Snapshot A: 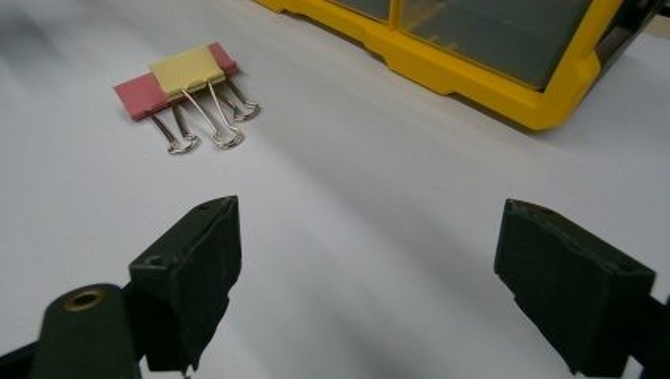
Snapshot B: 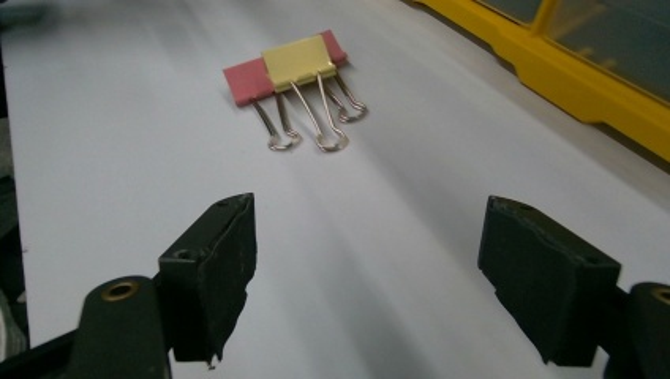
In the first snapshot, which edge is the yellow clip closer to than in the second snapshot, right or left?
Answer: Left.
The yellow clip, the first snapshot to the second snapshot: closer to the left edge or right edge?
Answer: Right edge.
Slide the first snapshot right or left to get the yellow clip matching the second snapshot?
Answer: Right.
